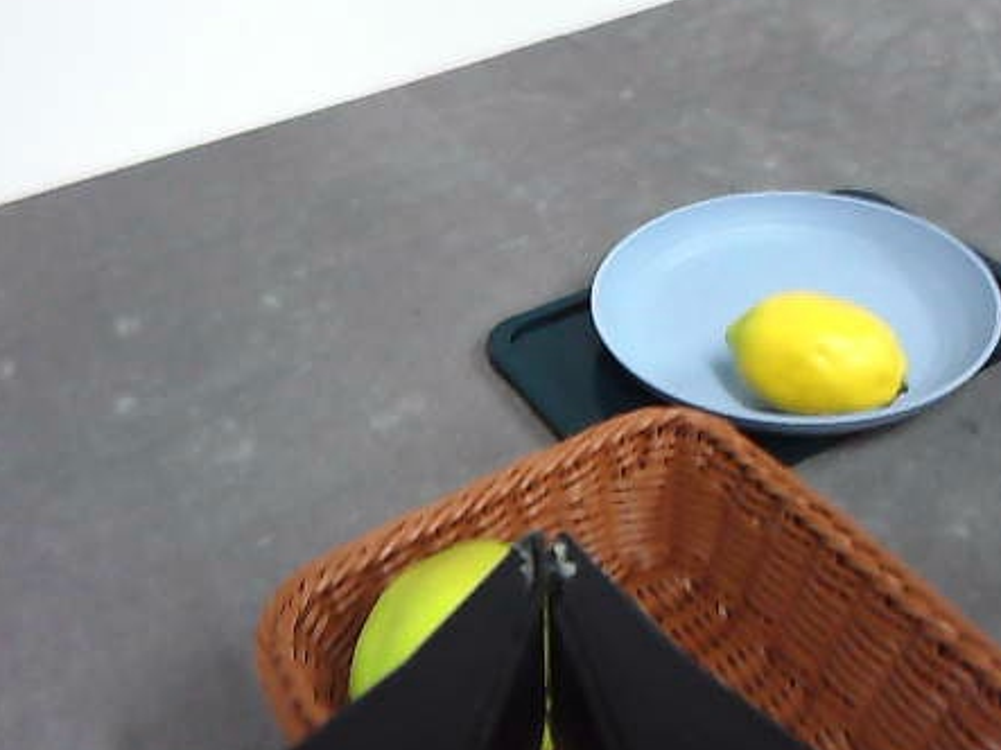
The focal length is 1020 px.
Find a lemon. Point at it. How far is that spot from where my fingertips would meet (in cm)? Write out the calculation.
Where the fingertips would meet: pixel (545, 570), depth ~ 13.3 cm
Lemon: pixel (812, 351), depth ~ 45.0 cm
Ahead = object depth - fingertip depth = 45.0 - 13.3 = 31.7 cm
Right of the fingertips ~ 11.7 cm
Down from the fingertips ~ -3.2 cm
Total distance = sqrt(ahead**2 + right**2 + down**2) = sqrt(31.7**2 + 11.7**2 + (-3.2)**2) = 33.9 cm
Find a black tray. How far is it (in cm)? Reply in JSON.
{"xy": [545, 349], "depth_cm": 55.3}
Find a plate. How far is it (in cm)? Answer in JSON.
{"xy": [667, 294], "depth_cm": 56.9}
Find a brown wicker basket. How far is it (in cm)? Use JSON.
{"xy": [767, 586], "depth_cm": 38.5}
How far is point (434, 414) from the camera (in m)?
0.522
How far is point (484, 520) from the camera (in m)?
0.386
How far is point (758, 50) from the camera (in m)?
0.835
